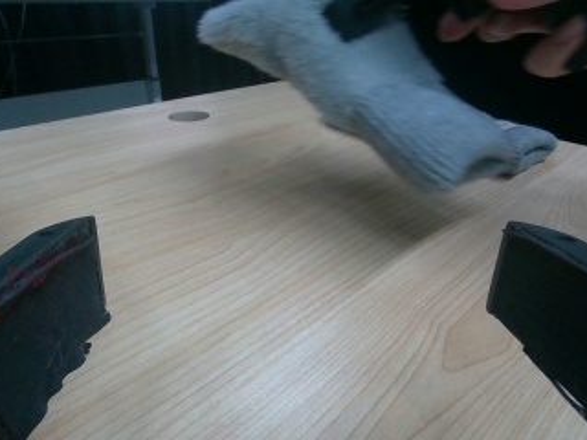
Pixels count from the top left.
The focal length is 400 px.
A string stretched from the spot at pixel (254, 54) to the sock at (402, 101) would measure 9.5 cm.
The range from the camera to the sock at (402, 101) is 21.0 cm.
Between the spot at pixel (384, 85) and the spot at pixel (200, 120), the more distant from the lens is the spot at pixel (200, 120).
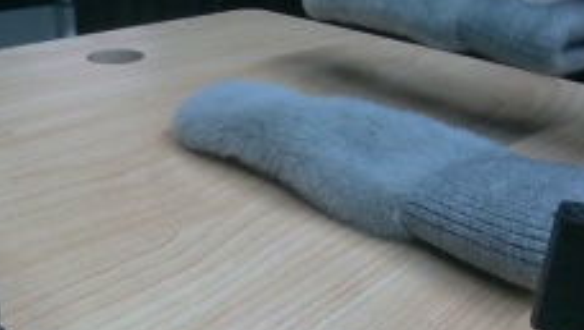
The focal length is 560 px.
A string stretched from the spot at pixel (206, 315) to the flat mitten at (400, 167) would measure 11.6 cm.
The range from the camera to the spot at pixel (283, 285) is 21.3 cm.
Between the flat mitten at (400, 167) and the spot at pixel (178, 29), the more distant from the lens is the spot at pixel (178, 29).
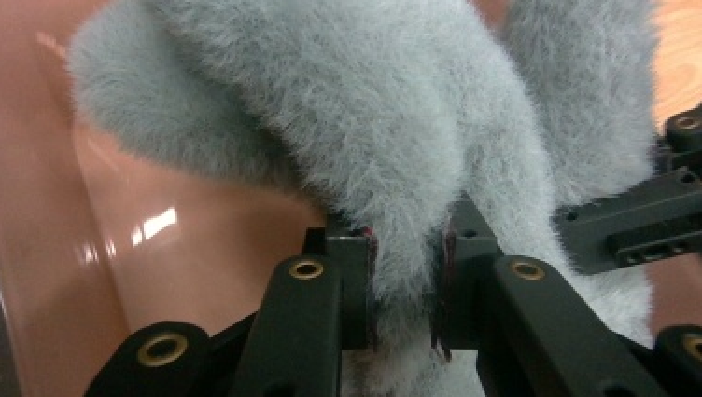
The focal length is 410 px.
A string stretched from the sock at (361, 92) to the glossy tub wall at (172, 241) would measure 11.9 cm.
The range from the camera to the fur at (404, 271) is 8.4 cm.
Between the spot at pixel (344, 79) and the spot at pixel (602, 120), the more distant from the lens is the spot at pixel (602, 120).
